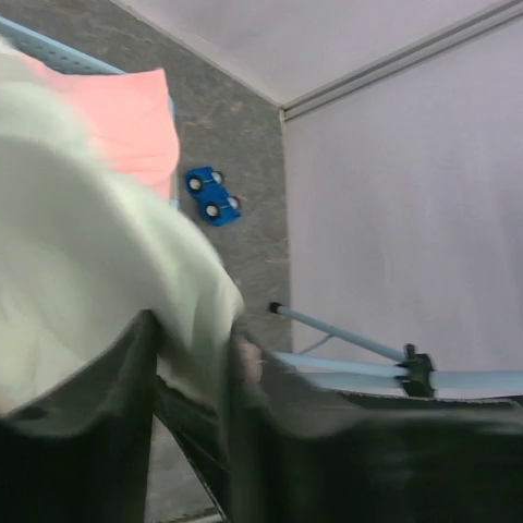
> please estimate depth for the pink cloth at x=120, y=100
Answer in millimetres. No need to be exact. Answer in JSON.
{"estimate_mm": 540}
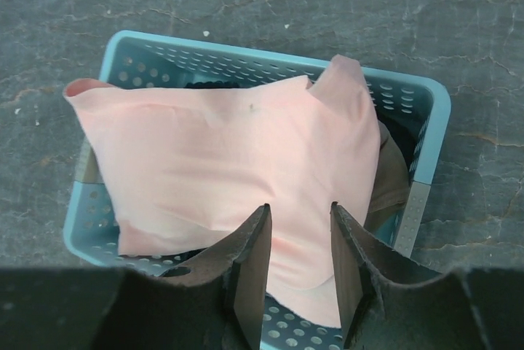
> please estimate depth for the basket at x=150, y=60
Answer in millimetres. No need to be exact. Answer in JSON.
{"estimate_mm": 311}
